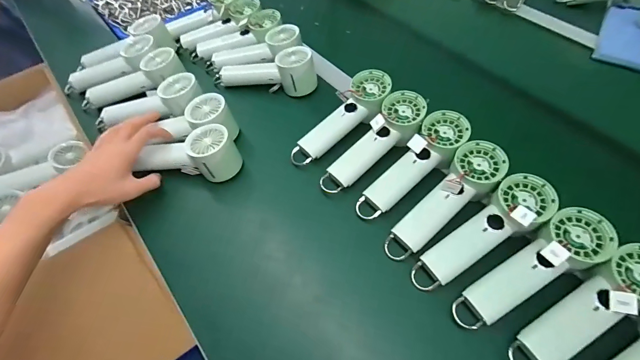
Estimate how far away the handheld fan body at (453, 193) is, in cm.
42.6
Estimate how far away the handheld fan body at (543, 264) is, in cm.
36.8
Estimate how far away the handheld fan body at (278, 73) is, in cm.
57.0
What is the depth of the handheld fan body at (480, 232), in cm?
39.3
